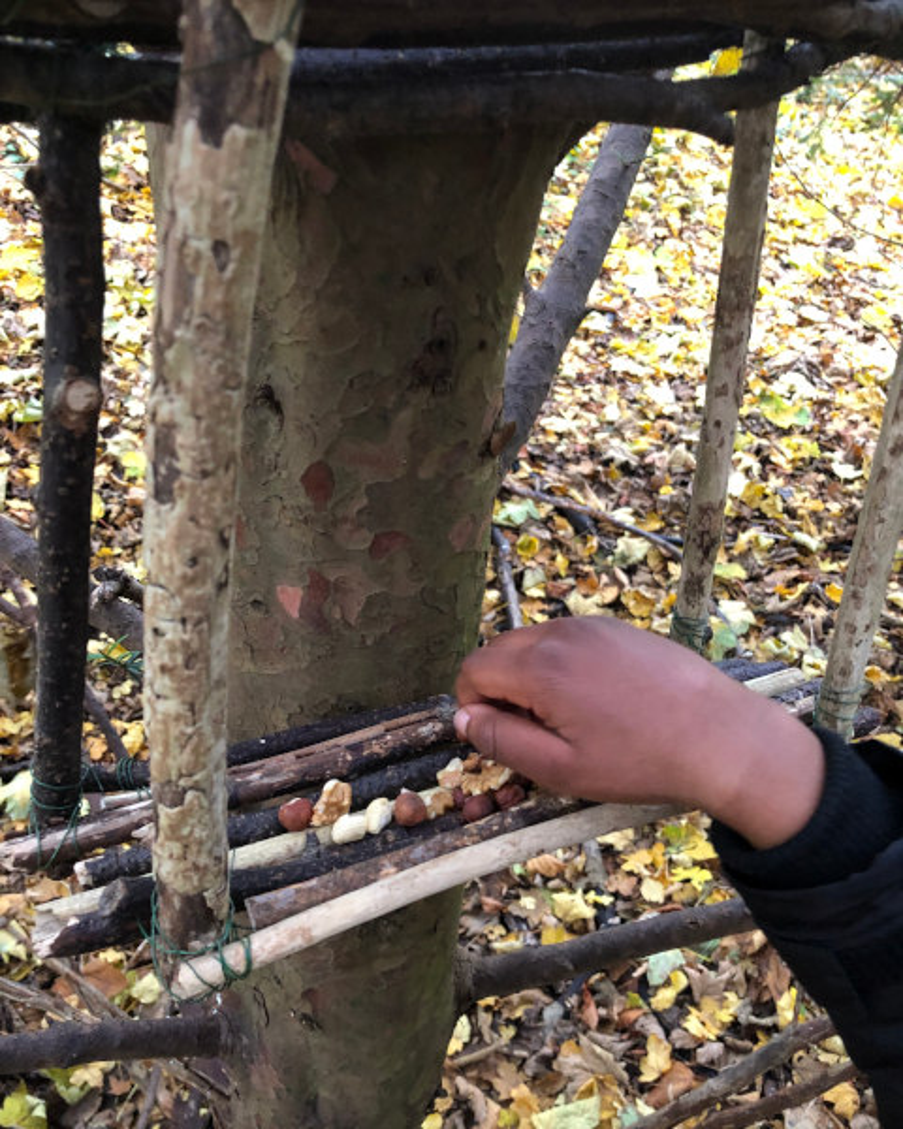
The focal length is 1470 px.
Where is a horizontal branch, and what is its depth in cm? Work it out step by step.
Pixel: (407, 890)
Opposite edges: (174, 981), (663, 808)
Size in pixels = sqrt((663 - 174)**2 + (981 - 808)**2) = 519 px
Actual size ~ 22.3 cm
Distance from the camera = focal length * actual size / size in pixels = 1470 * 22.3 / 519 = 63.2 cm
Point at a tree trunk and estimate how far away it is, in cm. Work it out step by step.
Pixel: (369, 552)
Opposite edges: (324, 1124), (399, 138)
Size in pixels = sqrt((399 - 324)**2 + (1124 - 138)**2) = 989 px
Actual size ~ 47.1 cm
Distance from the camera = focal length * actual size / size in pixels = 1470 * 47.1 / 989 = 70.0 cm
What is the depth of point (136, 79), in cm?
52.9
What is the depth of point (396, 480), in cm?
69.6
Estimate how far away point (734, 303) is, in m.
0.90
